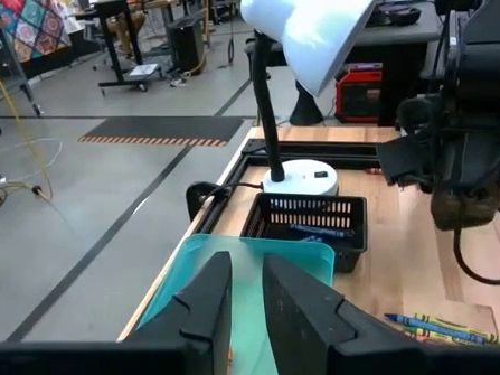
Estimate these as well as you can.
A vertical line starts at the photo's centre and slides sideways. To cross the blue crayon seen at [402, 319] before reaching a side edge, which way should it slide, right or left? Right.
To separate the blue crayon seen at [402, 319] from the gripper, is it good advice to move the blue crayon seen at [402, 319] toward the camera image's right? Yes.
